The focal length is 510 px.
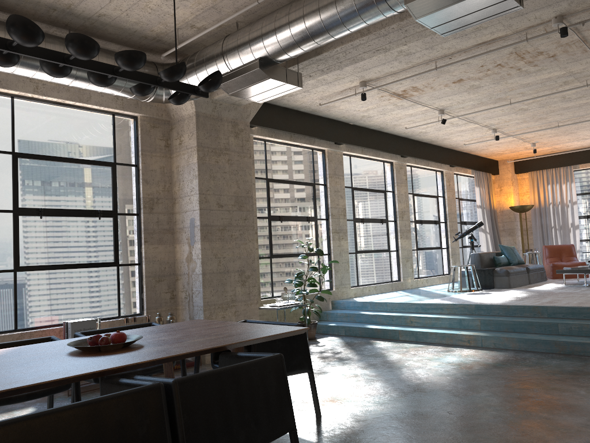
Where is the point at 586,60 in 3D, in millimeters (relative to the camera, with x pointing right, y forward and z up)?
(3892, 6827, 2152)

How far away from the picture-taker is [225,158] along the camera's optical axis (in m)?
6.75

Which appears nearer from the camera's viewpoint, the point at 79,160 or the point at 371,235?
the point at 79,160

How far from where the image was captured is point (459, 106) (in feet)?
28.6

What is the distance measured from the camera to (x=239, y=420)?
2449 mm

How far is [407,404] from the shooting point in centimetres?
417

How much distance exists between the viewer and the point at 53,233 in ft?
18.7

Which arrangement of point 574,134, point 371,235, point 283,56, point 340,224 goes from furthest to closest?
point 574,134 → point 371,235 → point 340,224 → point 283,56

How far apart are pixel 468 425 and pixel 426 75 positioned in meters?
4.93

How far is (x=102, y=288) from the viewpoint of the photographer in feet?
19.8

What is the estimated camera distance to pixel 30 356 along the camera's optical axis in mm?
2952

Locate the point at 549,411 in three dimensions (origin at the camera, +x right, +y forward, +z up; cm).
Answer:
(190, 381, -142)

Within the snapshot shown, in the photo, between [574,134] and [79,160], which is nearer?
[79,160]

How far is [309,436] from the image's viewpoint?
11.6ft

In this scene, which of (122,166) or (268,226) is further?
(268,226)

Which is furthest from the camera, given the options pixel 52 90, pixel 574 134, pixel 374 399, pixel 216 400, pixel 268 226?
pixel 574 134

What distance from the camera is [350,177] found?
977 cm

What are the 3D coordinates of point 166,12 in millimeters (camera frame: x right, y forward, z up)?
(-1312, 5206, 2122)

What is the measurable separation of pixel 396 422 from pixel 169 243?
3.96m

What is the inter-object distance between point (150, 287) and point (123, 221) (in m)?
0.89

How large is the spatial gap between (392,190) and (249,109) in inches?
186

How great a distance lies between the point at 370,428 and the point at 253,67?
3.47m

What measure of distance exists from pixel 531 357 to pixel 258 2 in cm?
468
